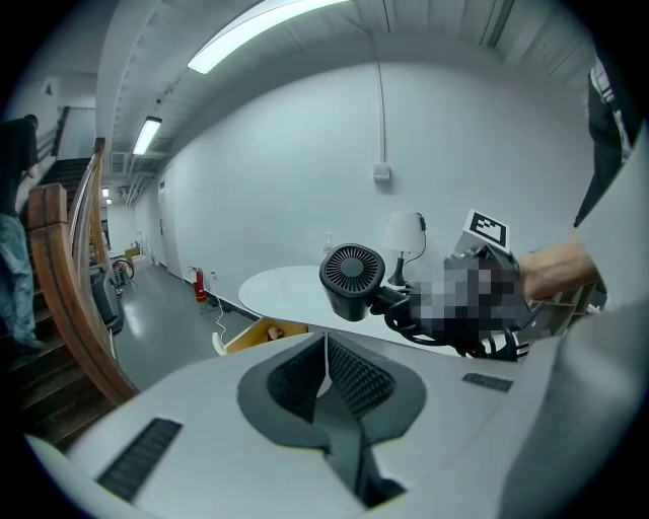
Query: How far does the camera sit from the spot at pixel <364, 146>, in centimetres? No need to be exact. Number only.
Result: 74
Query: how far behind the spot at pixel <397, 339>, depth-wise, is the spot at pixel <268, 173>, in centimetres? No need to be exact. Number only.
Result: 62
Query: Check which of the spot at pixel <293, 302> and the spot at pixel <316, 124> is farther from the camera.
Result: spot at pixel <316, 124>
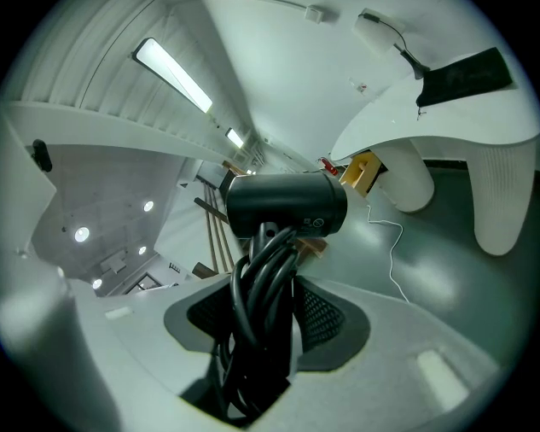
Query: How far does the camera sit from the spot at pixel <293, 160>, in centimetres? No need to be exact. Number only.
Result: 397
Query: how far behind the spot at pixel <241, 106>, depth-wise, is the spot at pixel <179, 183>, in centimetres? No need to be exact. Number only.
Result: 291
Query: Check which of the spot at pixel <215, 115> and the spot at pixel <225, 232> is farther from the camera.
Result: spot at pixel <225, 232>
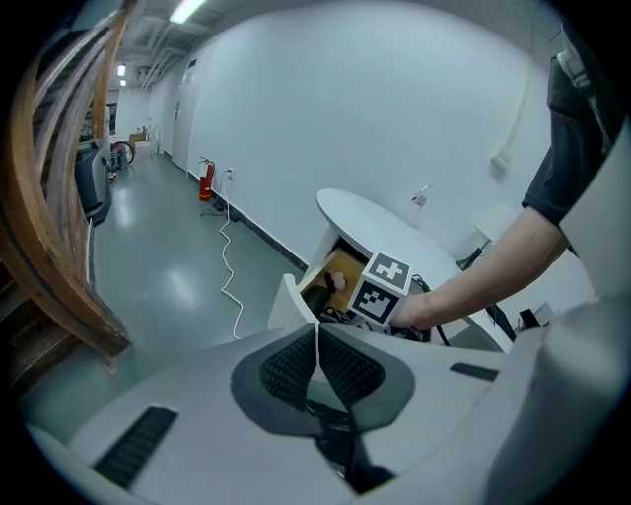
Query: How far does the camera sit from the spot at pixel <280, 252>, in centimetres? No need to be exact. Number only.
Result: 124
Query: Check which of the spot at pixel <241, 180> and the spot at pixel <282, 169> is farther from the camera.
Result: spot at pixel <241, 180>
